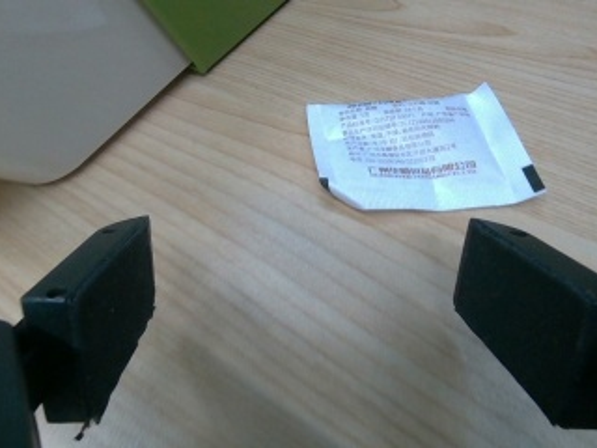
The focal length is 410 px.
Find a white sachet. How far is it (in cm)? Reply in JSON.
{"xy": [422, 152], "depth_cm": 13.9}
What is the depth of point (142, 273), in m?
0.087
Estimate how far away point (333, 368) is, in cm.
10.4
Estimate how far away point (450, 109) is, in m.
0.150
